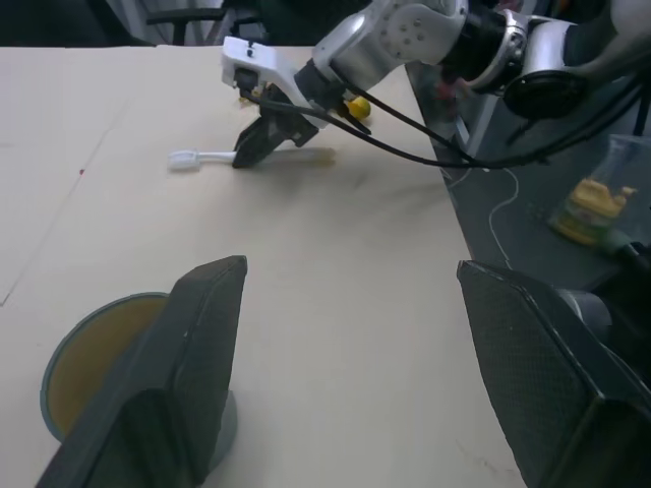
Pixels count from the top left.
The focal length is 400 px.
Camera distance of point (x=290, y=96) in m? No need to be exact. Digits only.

0.37

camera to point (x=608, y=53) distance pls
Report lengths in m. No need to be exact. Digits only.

0.31

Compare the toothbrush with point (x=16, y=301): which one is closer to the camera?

point (x=16, y=301)

